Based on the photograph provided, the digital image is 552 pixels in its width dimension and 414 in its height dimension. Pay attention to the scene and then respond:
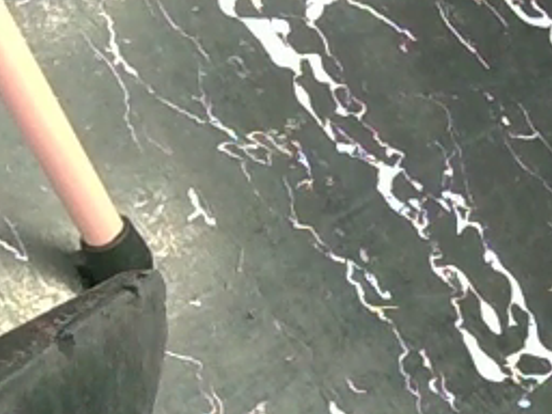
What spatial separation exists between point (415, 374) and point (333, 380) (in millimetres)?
34

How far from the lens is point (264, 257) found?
14.20 inches

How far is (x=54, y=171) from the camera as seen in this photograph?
0.967ft

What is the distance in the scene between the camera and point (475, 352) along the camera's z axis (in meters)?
0.375

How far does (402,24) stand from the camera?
423 millimetres

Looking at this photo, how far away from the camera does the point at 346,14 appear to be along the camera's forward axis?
0.415m

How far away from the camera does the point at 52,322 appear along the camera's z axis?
126mm

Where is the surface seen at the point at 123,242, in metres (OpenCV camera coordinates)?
(-0.048, 0.011, 0.321)

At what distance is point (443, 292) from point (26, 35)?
187 millimetres

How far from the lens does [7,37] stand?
0.266 m

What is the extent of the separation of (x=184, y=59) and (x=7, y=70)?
11.9 centimetres

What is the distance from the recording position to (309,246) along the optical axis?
1.210ft

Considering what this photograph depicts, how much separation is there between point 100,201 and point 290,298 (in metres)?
0.087

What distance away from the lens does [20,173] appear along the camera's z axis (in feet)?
1.126

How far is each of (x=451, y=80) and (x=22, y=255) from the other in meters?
0.200

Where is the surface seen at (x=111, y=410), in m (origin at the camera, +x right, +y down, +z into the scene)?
(-0.022, 0.028, 0.134)

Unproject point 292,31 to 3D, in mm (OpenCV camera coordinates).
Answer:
(8, -75, 402)
